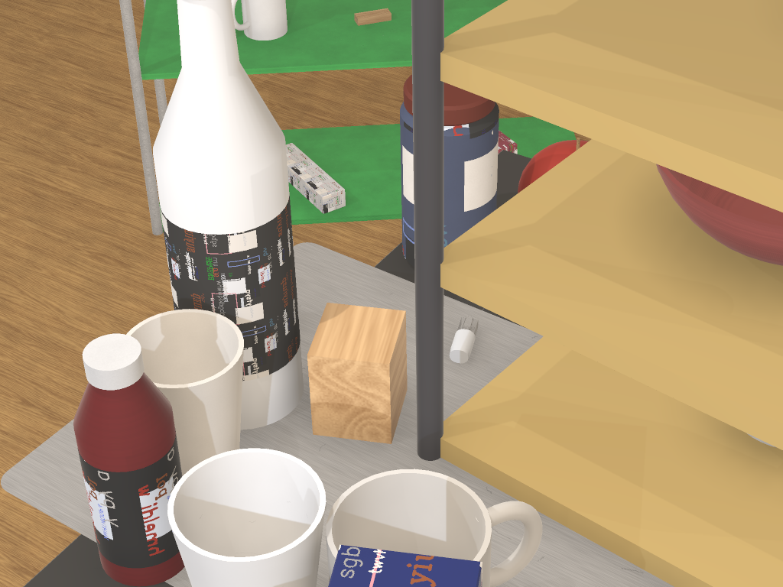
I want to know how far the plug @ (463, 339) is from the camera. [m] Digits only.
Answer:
0.982
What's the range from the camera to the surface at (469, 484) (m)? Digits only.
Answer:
0.891
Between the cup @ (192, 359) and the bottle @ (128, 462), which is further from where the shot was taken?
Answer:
cup
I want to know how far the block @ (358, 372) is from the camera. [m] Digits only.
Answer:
0.890
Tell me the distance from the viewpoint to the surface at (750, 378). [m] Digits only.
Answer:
0.739
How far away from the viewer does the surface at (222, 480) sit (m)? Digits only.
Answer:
0.786
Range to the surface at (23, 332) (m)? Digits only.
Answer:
2.322
